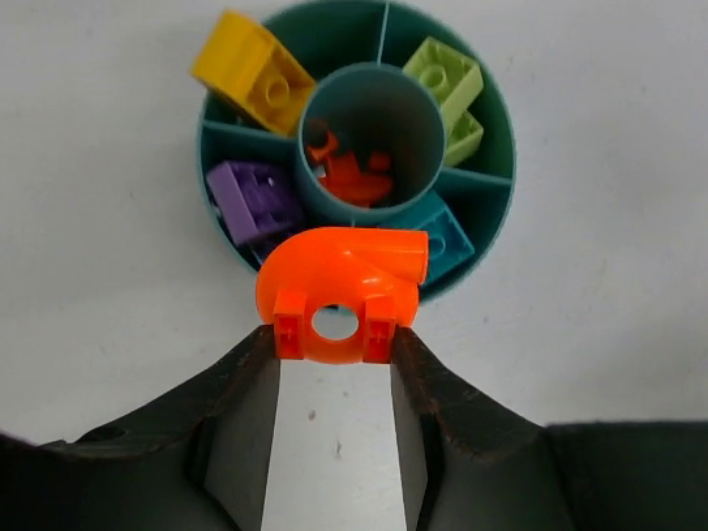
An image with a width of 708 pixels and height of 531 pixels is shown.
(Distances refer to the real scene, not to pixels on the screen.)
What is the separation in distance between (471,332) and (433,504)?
0.28 m

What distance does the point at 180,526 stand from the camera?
6.5cm

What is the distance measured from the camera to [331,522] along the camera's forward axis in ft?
1.03

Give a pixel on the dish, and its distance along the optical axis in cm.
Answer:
(339, 39), 26.5 cm

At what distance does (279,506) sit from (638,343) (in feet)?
0.88

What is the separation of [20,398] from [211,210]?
0.18 metres

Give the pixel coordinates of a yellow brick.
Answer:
(254, 72)

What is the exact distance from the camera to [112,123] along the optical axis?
0.31 meters

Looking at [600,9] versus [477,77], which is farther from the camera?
[600,9]

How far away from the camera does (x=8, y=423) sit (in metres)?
0.29

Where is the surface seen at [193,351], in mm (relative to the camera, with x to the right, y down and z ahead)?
(-98, 52, 308)

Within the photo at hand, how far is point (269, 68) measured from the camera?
223 millimetres

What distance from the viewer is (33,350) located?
0.29m

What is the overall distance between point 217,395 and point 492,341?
27.4 centimetres

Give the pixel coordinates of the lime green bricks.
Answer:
[443,86]

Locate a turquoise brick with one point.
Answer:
(450,239)

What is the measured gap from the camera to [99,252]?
303 millimetres

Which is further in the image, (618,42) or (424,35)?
(618,42)

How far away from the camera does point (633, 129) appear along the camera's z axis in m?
0.36

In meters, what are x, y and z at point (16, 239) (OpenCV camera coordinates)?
(-0.198, -0.015, 0.296)

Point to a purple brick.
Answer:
(256, 202)

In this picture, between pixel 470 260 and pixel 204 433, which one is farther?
pixel 470 260
